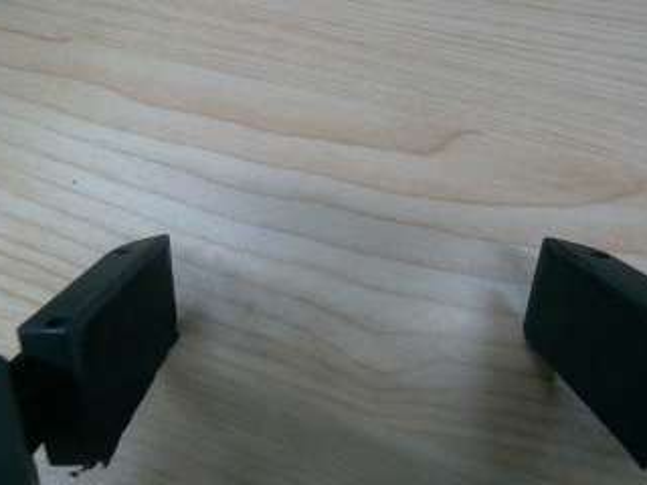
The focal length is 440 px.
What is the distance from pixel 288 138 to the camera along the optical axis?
0.126 metres

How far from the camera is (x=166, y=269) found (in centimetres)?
8.5

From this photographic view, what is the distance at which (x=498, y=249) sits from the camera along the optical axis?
0.365 ft

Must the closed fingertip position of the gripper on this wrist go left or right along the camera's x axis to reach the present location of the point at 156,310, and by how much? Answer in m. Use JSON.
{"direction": "left", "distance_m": 0.035}

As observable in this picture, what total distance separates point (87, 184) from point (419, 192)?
3.54 inches

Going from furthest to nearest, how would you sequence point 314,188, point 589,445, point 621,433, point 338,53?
point 338,53, point 314,188, point 589,445, point 621,433

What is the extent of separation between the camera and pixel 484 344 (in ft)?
0.328

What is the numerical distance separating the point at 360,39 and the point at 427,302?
0.093 meters

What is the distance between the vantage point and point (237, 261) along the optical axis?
0.108 meters

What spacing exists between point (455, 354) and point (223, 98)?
98mm

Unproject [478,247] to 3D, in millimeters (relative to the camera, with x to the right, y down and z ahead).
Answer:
(39, 1, 111)

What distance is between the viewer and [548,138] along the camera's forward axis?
12.9cm

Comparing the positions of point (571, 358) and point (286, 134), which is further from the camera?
point (286, 134)

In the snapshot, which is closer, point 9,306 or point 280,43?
point 9,306

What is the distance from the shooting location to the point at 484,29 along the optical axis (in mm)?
150

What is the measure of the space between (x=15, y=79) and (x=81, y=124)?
32 millimetres

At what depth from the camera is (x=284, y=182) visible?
119 mm

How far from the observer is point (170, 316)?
92mm

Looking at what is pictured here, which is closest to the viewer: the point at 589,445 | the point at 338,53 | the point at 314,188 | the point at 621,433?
the point at 621,433

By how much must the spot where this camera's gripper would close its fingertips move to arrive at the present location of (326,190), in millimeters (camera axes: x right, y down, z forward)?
(-4, -22, 5)

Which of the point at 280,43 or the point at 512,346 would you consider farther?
the point at 280,43

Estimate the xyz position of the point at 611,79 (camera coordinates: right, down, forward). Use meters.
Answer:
(0.090, -0.051, 0.140)

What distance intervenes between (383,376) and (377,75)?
0.092m

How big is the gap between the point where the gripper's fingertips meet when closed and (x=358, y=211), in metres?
0.018

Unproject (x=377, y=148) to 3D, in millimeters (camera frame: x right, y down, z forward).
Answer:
(15, -27, 125)

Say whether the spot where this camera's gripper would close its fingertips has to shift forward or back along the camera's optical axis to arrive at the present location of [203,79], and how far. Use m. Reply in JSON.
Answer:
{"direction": "forward", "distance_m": 0.023}
